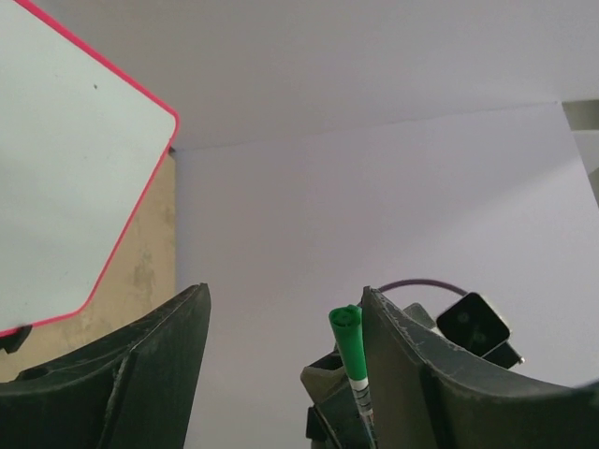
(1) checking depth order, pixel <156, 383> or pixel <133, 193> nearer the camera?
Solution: pixel <156, 383>
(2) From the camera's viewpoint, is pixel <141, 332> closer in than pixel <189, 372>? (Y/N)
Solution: Y
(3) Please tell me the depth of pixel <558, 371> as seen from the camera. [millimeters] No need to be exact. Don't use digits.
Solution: seven hundred sixty-four millimetres
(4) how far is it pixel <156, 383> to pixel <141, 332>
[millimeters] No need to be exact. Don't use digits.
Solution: twelve millimetres
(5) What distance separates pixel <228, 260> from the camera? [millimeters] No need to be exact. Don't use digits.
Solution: nine hundred twelve millimetres
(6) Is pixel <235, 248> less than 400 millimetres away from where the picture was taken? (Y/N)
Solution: N
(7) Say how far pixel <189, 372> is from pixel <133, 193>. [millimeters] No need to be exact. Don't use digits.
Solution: four hundred ten millimetres
